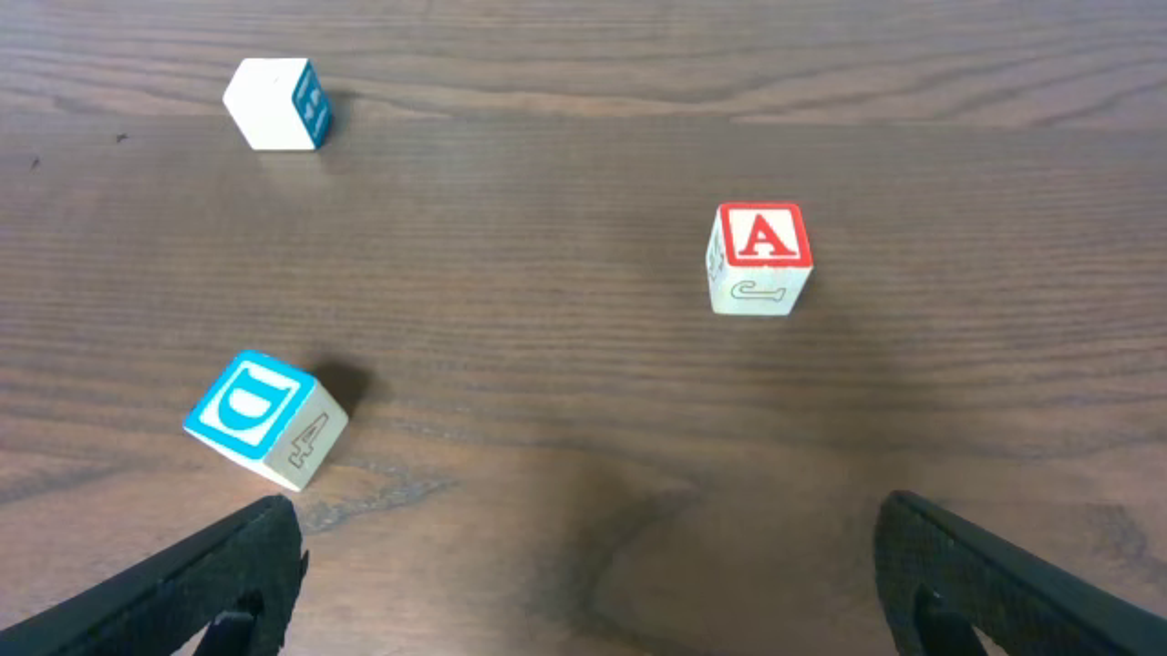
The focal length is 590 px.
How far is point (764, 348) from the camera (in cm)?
21.7
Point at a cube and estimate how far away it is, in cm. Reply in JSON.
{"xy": [274, 97], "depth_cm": 25.2}
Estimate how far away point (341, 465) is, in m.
0.197
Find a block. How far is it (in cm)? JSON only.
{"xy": [268, 420], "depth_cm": 17.4}
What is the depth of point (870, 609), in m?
0.172
